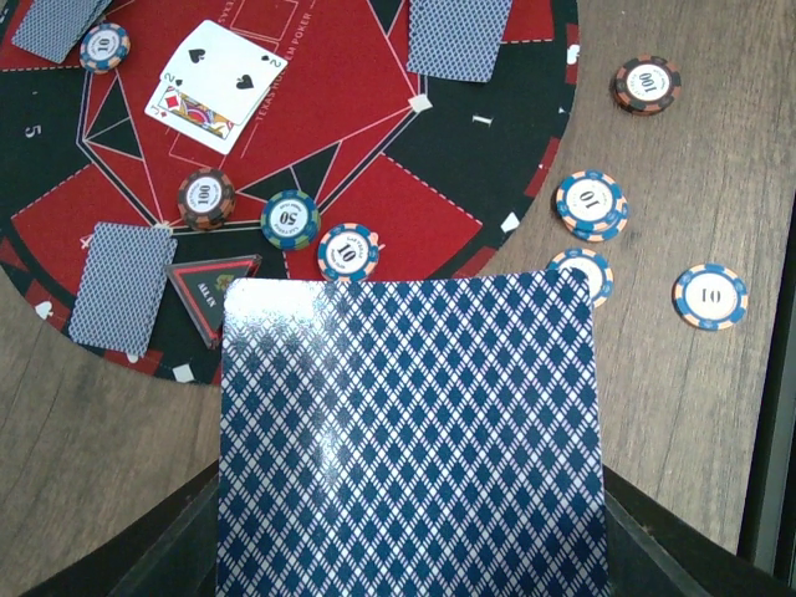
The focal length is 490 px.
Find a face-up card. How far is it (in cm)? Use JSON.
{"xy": [217, 67], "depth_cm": 36.8}
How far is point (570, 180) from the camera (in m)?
0.31
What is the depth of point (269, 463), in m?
0.07
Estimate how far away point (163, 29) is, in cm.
38.7
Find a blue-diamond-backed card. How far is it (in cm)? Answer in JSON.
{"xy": [411, 425], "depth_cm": 7.6}
